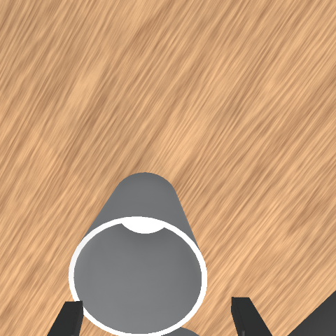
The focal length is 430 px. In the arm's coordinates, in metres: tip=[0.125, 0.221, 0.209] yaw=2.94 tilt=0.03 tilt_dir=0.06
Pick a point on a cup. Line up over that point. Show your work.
Cup: at (139, 262)
Where the gripper would land: (158, 181)
Gap right in the image ≈ -0.015 m
Gap up in the image ≈ -0.050 m
Image right, in the arm's axes = (cos(yaw), sin(yaw)) = (cos(2.94), sin(2.94)) = (-0.980, 0.200)
Image up, in the arm's axes = (-sin(yaw), cos(yaw)) = (-0.200, -0.980)
Move = gap right × image right + gap up × image up = -0.015 × (-0.980, 0.200) + (-0.050) × (-0.200, -0.980) = (0.025, 0.046) m
Goal = tip + move = (0.125, 0.221) + (0.025, 0.046) = (0.150, 0.267) m
Length of the move = √(0.025² + 0.046²) = 0.052 m
Lined up to begin with (within 0.02 m)? 0.052 ≥ 0.02, so no
